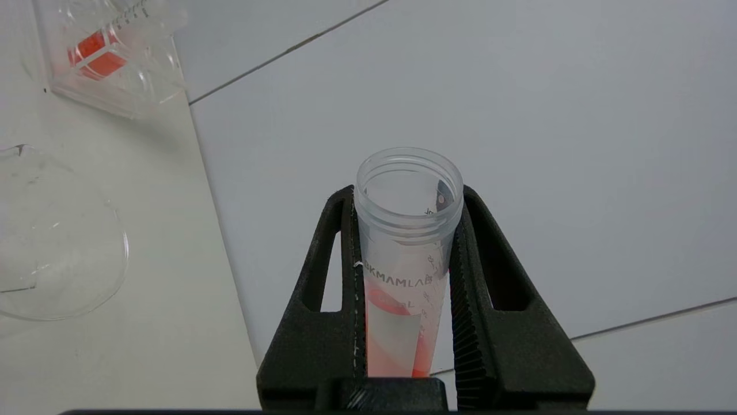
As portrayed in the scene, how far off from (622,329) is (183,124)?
52.4cm

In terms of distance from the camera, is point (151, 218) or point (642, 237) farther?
point (151, 218)

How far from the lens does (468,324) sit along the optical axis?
86mm

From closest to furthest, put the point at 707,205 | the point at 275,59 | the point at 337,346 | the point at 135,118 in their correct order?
the point at 337,346 < the point at 707,205 < the point at 135,118 < the point at 275,59

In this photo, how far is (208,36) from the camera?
487 millimetres

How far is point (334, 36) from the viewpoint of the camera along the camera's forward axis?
0.43 meters

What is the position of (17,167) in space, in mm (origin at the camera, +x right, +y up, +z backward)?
(-166, 21, -174)

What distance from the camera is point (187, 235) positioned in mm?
399

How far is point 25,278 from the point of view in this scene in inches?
9.58

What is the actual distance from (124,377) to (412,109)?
351 millimetres

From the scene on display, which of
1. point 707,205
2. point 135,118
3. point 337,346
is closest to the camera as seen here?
point 337,346

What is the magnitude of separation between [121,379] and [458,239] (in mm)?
298

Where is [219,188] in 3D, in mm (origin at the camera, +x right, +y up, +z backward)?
(-189, 30, -466)

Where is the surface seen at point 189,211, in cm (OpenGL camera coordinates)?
(-20.3, 0.1, -41.6)

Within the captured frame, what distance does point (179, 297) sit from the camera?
14.13 inches

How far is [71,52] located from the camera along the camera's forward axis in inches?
12.12

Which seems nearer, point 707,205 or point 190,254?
point 707,205

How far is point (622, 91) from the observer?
34.5 centimetres

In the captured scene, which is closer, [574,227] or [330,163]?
[574,227]

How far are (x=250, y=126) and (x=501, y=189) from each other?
11.89 inches

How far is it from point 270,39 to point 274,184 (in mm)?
179

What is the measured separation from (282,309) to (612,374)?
1.100 ft

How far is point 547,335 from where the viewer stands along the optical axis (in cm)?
7.6
